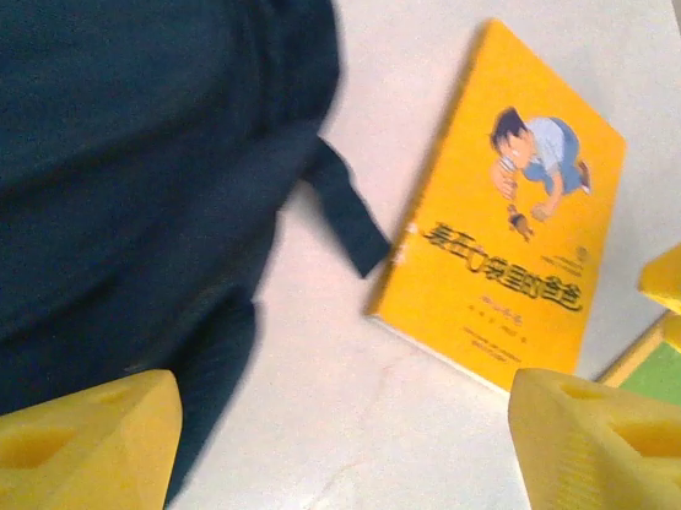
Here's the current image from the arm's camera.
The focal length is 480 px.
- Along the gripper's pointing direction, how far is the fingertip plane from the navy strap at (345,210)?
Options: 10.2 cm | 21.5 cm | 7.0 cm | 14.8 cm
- 14.8 cm
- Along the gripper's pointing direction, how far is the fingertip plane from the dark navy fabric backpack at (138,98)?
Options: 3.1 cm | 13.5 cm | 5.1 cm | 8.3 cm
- 8.3 cm
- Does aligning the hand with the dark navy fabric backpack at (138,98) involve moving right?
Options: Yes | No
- No
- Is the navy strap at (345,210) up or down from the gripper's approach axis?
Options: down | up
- down
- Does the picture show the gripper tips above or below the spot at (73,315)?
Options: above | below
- below
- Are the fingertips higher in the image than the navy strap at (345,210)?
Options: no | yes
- no
